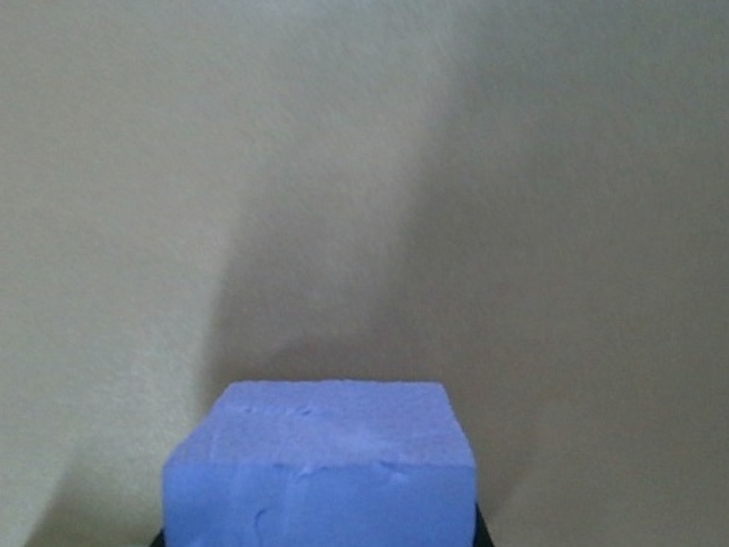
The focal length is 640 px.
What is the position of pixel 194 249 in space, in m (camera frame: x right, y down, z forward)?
(-0.047, -0.006, 0.175)

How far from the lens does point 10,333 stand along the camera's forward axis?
0.178 meters

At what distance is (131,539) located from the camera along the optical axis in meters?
0.181

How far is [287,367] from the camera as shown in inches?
6.96

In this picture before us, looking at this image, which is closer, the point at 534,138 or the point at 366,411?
the point at 366,411

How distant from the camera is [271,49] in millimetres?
171

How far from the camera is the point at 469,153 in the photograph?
172 mm

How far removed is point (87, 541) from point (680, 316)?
0.180 m

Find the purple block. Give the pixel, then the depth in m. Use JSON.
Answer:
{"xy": [316, 528], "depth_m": 0.118}

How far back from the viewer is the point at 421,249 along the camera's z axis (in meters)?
0.174

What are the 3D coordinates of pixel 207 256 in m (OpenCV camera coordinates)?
(-0.043, -0.005, 0.175)

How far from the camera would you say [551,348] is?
17.4 cm

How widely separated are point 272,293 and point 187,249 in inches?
1.04

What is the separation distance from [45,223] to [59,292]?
0.019 metres

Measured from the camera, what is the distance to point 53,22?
17.2cm

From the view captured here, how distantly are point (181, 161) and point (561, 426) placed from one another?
12.8cm
